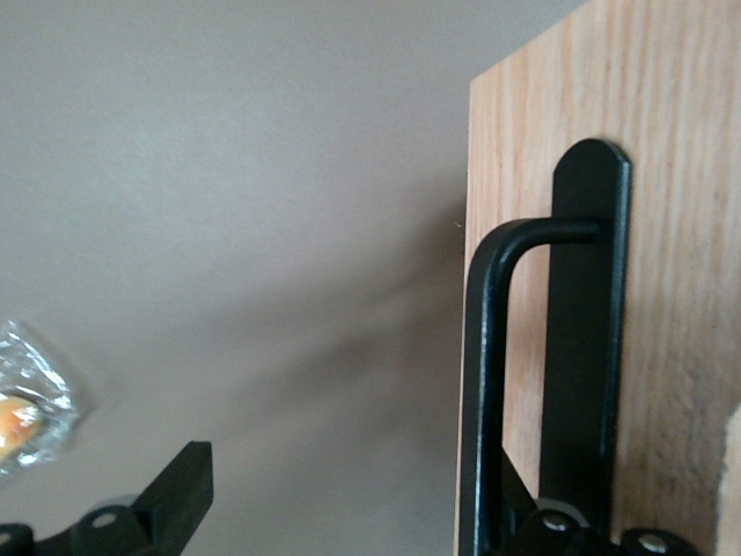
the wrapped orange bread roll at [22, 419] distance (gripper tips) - 27 centimetres
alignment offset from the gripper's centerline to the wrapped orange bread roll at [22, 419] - 23 centimetres to the left and 6 centimetres down
